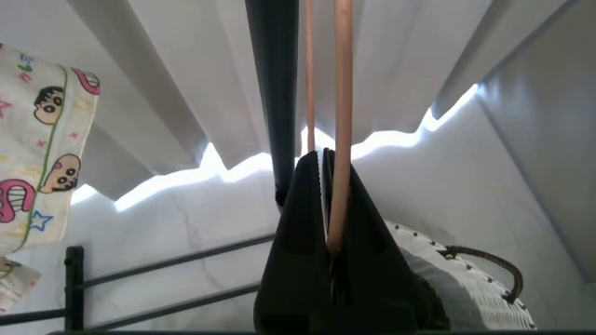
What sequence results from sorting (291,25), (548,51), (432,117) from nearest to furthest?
1. (291,25)
2. (548,51)
3. (432,117)

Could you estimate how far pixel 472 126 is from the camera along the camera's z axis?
1.163 m

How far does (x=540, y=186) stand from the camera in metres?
1.049

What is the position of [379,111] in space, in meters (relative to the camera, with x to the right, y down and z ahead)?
(0.281, -0.192, 1.008)

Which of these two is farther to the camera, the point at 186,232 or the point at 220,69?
the point at 186,232

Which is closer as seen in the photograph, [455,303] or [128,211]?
[455,303]

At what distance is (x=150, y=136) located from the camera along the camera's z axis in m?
0.858

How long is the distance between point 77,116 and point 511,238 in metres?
1.254

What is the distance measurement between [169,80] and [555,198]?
1252 millimetres

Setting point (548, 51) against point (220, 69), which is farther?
point (548, 51)

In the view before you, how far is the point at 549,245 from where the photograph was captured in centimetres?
102.8

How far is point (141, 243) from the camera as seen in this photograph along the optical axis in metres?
1.015

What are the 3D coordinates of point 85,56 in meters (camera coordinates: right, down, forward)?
(-0.419, -0.225, 0.595)

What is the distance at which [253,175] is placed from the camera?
3.543ft

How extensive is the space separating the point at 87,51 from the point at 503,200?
1303 millimetres

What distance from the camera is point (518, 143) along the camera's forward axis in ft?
3.583

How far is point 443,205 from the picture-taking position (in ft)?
3.515

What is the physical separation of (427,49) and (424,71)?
8.1 cm

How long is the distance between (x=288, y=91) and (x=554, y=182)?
118.5cm

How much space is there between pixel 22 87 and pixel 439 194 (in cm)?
112.5

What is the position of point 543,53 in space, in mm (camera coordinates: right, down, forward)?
(780, -363, 936)

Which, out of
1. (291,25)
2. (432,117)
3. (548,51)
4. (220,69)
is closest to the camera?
(291,25)

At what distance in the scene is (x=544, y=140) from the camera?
100.0 centimetres
